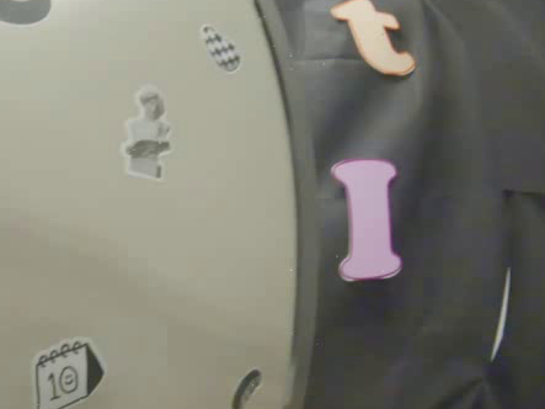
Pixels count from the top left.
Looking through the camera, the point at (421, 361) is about 98 cm away.
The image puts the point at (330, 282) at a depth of 93 cm.
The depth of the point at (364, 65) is 95 cm.
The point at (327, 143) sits 93 cm from the camera.
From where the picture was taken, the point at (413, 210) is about 96 cm away.
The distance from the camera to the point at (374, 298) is 95 cm.
